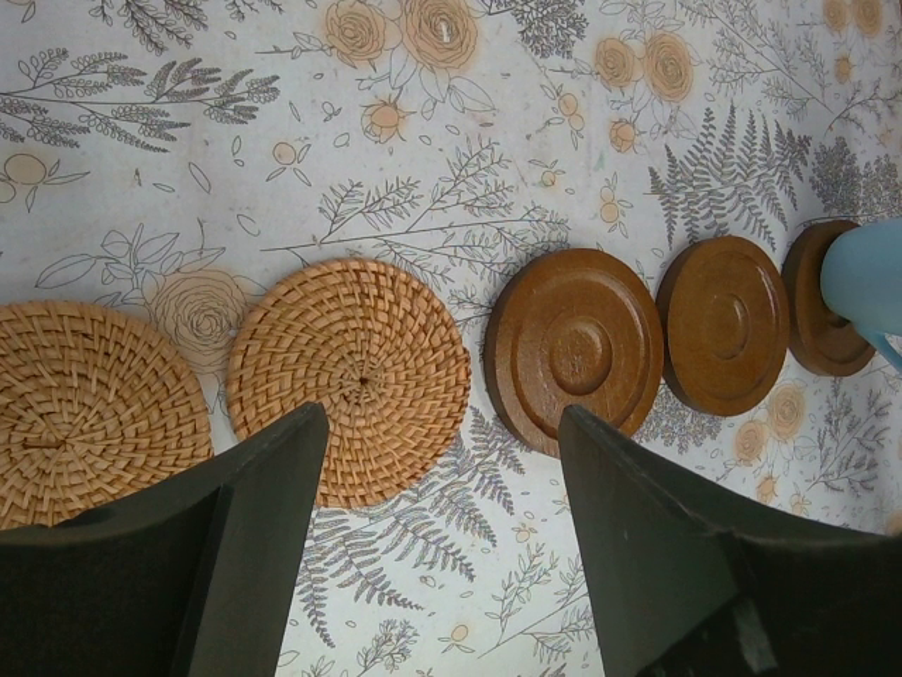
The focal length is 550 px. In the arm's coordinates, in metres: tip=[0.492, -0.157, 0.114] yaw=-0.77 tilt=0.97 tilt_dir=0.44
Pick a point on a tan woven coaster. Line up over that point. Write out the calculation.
Tan woven coaster: at (353, 334)
Spot straight below the gripper: (344, 390)
Offset right in the picture ≈ 0.004 m
Offset up in the picture ≈ 0.023 m
Picture right, in the arm's axes = (cos(yaw), sin(yaw)) = (cos(-0.77), sin(-0.77)) = (0.718, -0.696)
Picture up, in the arm's axes = (-sin(yaw), cos(yaw)) = (0.696, 0.718)
Move = offset right × picture right + offset up × picture up = 0.004 × (0.718, -0.696) + 0.023 × (0.696, 0.718) = (0.019, 0.014) m
Target = tip + move = (0.492, -0.157) + (0.019, 0.014) = (0.511, -0.143) m
Length of the move = √(0.019² + 0.014²) = 0.024 m
Lined up to begin with (within 0.02 m)? 0.024 ≥ 0.02, so no
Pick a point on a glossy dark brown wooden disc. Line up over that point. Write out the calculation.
Glossy dark brown wooden disc: at (574, 337)
Spot straight below the gripper: (344, 390)
Offset right in the picture ≈ 0.120 m
Offset up in the picture ≈ 0.023 m
Picture right, in the arm's axes = (cos(yaw), sin(yaw)) = (cos(-0.77), sin(-0.77)) = (0.718, -0.696)
Picture up, in the arm's axes = (-sin(yaw), cos(yaw)) = (0.696, 0.718)
Move = offset right × picture right + offset up × picture up = 0.120 × (0.718, -0.696) + 0.023 × (0.696, 0.718) = (0.102, -0.067) m
Target = tip + move = (0.492, -0.157) + (0.102, -0.067) = (0.594, -0.224) m
Length of the move = √(0.102² + (-0.067)²) = 0.122 m
Lined up to begin with (within 0.02 m)? 0.122 ≥ 0.02, so no
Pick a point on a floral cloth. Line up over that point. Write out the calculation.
Floral cloth: at (199, 148)
Spot straight below the gripper: (344, 390)
Offset right in the picture ≈ -0.057 m
Offset up in the picture ≈ 0.095 m
Picture right, in the arm's axes = (cos(yaw), sin(yaw)) = (cos(-0.77), sin(-0.77)) = (0.718, -0.696)
Picture up, in the arm's axes = (-sin(yaw), cos(yaw)) = (0.696, 0.718)
Move = offset right × picture right + offset up × picture up = -0.057 × (0.718, -0.696) + 0.095 × (0.696, 0.718) = (0.025, 0.108) m
Target = tip + move = (0.492, -0.157) + (0.025, 0.108) = (0.517, -0.049) m
Length of the move = √(0.025² + 0.108²) = 0.111 m
Lined up to begin with (within 0.02 m)? 0.111 ≥ 0.02, so no
